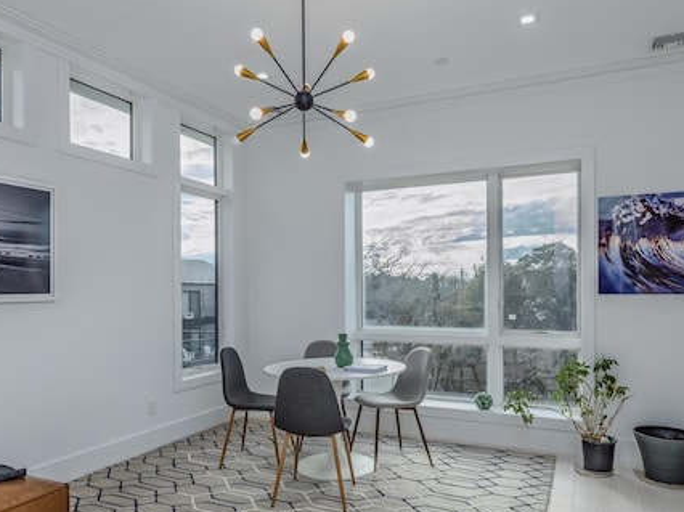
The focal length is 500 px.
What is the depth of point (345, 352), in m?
3.68
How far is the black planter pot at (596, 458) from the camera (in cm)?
354.1
